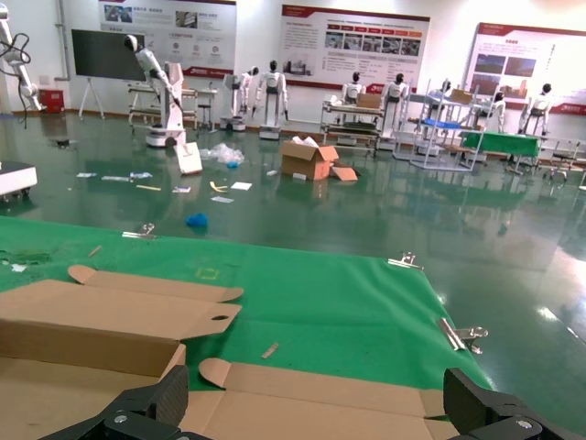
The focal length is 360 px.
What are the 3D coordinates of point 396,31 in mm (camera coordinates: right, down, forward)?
(1638, -3093, 5772)

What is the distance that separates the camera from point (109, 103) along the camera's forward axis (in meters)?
6.405

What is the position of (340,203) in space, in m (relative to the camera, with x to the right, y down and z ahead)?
(0.461, -0.189, 3.678)

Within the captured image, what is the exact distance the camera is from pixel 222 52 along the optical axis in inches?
236.57

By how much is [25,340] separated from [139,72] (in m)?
6.542

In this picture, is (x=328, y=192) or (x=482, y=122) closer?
(x=328, y=192)

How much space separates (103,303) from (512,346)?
188.2 cm

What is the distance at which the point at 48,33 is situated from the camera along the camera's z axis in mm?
5847

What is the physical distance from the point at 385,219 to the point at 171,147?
3.324 metres

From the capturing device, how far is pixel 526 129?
5.787 meters

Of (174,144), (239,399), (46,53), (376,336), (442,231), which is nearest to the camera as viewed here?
(239,399)

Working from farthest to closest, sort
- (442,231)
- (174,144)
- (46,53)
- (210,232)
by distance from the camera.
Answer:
(46,53) → (174,144) → (442,231) → (210,232)

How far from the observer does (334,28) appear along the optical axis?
5.826 meters

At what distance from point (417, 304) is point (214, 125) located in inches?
249.01

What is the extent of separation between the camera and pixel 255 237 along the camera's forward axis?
8.918ft

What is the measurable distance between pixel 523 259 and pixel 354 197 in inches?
66.68

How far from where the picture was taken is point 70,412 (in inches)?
14.54

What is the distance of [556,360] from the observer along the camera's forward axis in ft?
5.447

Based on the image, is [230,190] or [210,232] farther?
[230,190]

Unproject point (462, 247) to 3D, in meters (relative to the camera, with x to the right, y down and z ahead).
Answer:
(1.365, 0.200, 2.906)

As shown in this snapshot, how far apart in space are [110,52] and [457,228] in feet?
19.697

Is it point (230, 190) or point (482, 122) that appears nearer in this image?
point (230, 190)

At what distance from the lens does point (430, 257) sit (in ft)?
8.897
